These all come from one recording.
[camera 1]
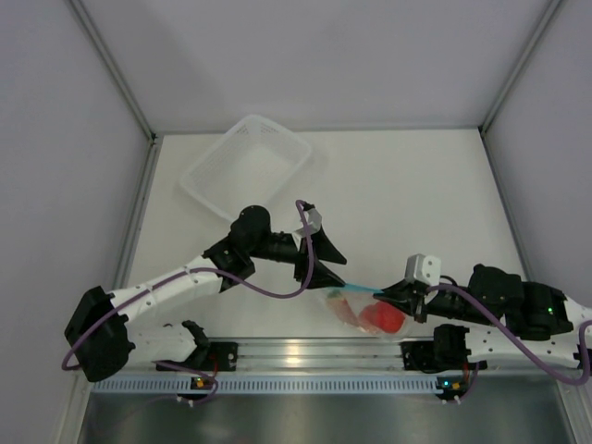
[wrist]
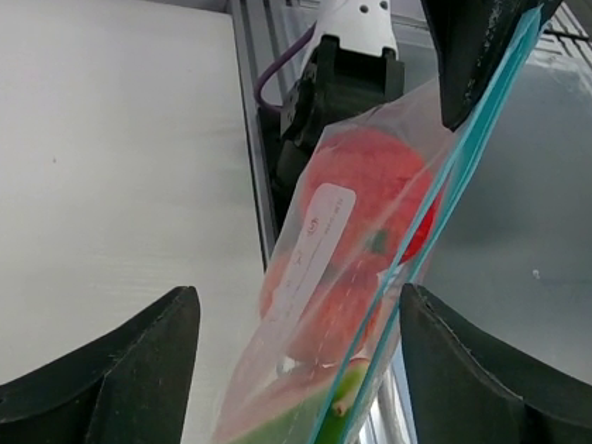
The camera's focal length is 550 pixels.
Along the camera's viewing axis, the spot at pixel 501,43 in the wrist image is 6.5 inches out.
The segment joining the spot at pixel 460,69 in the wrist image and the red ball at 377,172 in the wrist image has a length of 1.8 inches.
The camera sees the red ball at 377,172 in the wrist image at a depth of 7.9 inches.
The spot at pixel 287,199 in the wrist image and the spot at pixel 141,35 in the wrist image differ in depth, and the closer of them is the spot at pixel 287,199 in the wrist image.
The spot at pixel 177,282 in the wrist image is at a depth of 16.6 inches.
